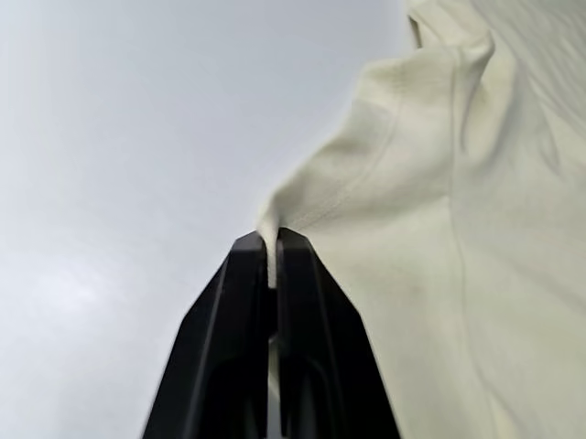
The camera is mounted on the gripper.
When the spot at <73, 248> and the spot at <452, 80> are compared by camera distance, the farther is the spot at <452, 80>.
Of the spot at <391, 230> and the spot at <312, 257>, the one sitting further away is the spot at <391, 230>.
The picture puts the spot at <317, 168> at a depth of 11.2 centimeters.
